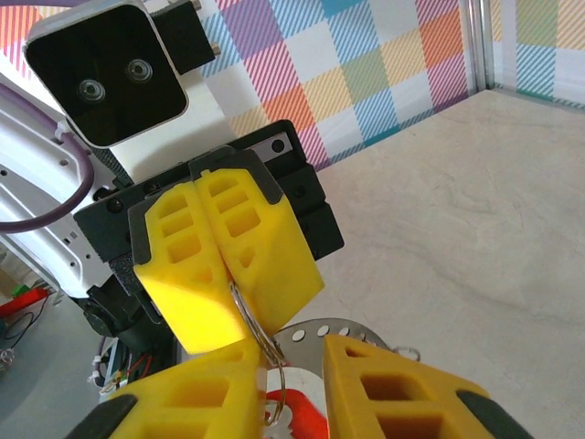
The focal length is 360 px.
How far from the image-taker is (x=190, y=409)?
0.06 m

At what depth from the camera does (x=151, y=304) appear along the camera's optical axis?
0.17m

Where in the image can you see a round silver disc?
(321, 334)

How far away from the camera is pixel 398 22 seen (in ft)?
2.29

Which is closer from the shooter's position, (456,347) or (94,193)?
(94,193)

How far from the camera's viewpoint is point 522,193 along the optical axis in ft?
1.59

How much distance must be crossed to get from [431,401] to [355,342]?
0.082ft

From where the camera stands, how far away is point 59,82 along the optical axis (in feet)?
0.41

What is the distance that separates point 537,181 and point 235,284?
1.776 feet

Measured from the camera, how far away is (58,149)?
279 millimetres

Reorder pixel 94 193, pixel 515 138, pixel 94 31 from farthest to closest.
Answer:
pixel 515 138
pixel 94 193
pixel 94 31

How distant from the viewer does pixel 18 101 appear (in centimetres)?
28.1

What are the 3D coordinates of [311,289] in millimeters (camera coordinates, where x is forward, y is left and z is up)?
(105, -7, -20)

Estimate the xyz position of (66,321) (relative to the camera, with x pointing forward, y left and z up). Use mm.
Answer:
(679, 423, -192)

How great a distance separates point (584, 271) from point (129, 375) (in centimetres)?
55.9

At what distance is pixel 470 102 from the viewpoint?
729 millimetres

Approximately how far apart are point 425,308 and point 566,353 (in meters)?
0.13

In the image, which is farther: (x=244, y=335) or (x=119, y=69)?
(x=119, y=69)
